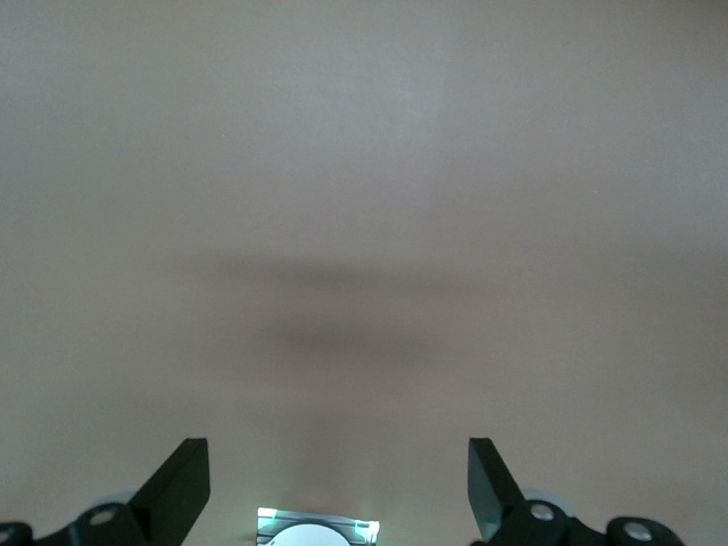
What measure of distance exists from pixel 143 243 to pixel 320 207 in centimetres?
24.5

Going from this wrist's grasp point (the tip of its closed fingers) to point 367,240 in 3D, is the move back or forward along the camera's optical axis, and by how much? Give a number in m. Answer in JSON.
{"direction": "forward", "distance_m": 0.432}

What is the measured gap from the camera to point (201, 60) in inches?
21.27

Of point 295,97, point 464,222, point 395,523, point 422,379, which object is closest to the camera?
point 295,97

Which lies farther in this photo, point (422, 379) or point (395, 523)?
point (395, 523)

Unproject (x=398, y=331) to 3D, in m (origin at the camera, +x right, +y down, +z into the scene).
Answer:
(0.044, 0.076, 0.628)

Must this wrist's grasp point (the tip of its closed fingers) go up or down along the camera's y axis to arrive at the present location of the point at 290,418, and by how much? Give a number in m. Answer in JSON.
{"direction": "down", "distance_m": 0.148}

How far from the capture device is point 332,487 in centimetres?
69.0

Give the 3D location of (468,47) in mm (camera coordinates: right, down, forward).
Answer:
(124, -284, 539)

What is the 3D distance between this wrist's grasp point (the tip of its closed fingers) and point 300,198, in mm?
456

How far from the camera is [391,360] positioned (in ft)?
2.095

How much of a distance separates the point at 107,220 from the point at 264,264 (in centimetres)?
21.7

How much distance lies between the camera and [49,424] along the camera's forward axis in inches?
25.96

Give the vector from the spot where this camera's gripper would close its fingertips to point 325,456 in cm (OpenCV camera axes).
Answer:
(-5.4, 21.3, 51.2)

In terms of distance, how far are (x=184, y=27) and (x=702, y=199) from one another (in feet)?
2.307

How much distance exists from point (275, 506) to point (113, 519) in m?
0.677

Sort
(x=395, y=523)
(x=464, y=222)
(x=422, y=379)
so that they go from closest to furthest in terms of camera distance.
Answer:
(x=464, y=222), (x=422, y=379), (x=395, y=523)

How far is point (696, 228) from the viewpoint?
59.6 centimetres

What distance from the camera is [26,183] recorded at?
0.574 m

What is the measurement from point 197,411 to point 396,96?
52.7cm

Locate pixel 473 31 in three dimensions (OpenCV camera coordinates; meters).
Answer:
(0.130, -0.302, 0.535)

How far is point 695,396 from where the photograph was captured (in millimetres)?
658

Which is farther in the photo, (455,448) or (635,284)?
(455,448)

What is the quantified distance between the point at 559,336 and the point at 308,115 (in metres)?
0.461

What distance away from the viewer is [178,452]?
0.139 metres

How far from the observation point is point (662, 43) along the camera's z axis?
54.0 centimetres

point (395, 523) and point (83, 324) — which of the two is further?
point (395, 523)
